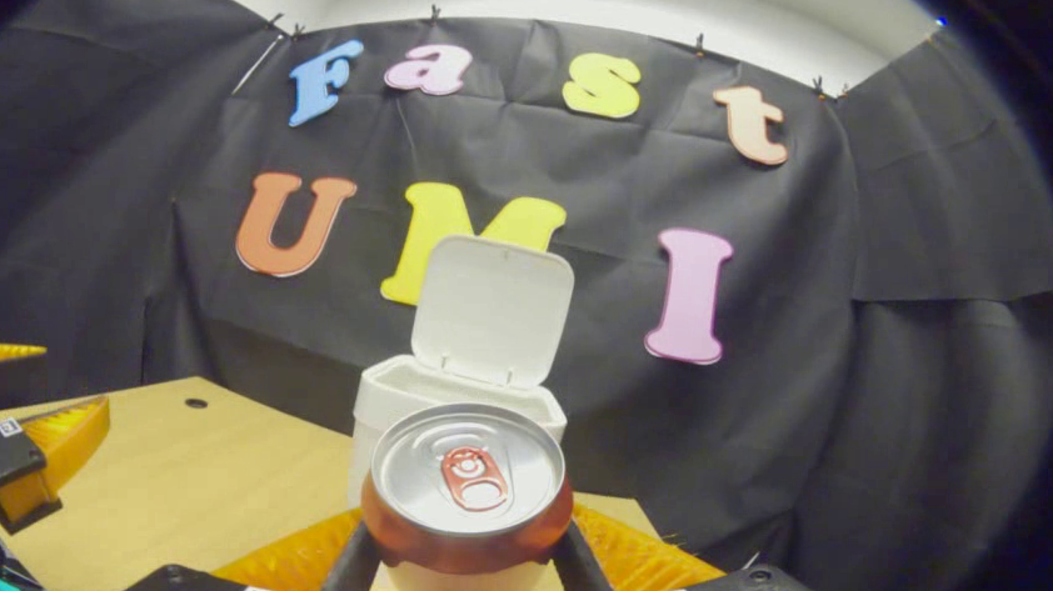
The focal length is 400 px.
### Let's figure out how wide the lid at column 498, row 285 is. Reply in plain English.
My estimate is 19 cm.

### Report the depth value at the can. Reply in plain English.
It's roughly 10 cm from the lens.

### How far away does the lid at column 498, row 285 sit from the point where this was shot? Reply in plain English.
The camera is 50 cm from the lid at column 498, row 285.

